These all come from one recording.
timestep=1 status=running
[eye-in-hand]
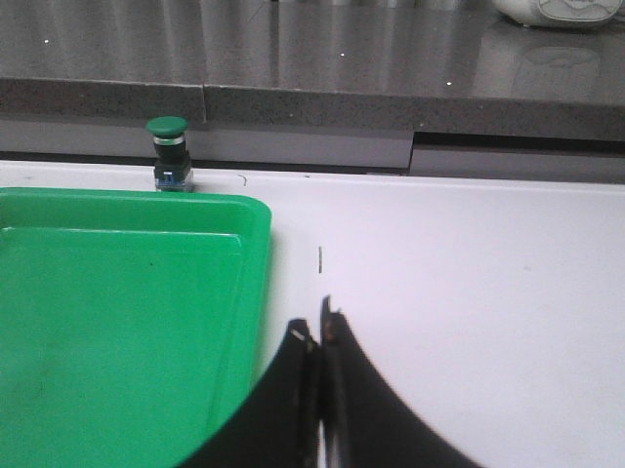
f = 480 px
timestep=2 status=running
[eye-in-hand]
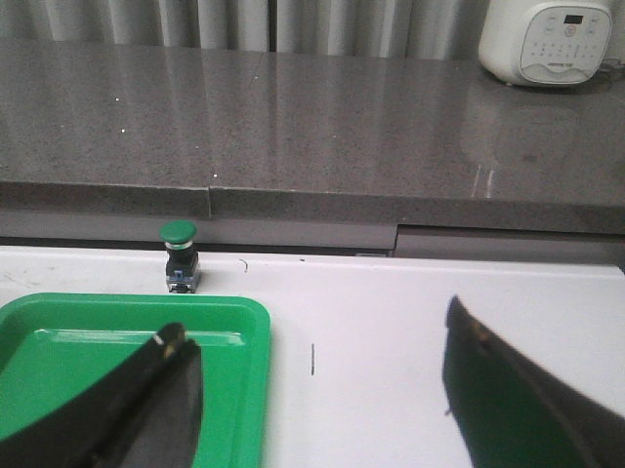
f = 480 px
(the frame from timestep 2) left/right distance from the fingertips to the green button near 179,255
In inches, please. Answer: Left: 5.7 inches.
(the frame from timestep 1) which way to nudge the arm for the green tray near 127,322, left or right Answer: Left.
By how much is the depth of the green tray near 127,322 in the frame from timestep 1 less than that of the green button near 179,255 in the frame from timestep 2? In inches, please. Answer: 7.0 inches.
